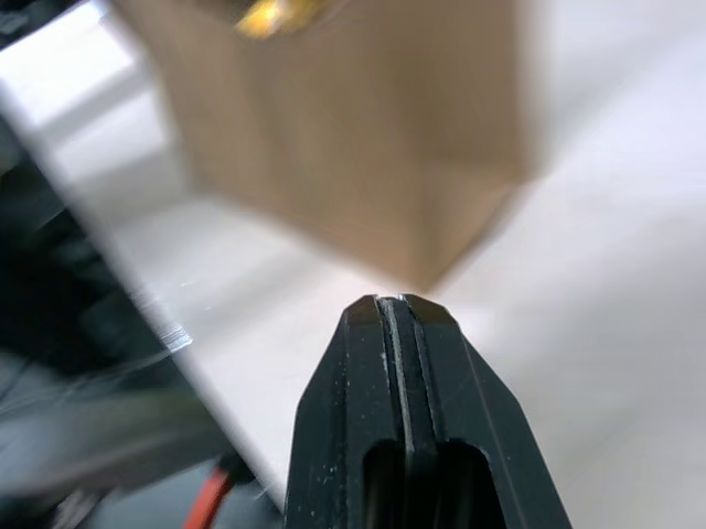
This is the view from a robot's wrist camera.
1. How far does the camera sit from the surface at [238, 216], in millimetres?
approx. 279 millimetres
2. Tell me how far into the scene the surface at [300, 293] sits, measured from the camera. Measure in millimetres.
approx. 229 millimetres
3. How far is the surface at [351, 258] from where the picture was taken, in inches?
approx. 9 inches
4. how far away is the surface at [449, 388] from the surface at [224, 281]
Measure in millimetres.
approx. 204 millimetres
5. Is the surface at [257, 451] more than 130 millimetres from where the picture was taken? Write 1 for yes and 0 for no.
1
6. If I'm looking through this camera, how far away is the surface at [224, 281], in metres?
approx. 0.25 metres
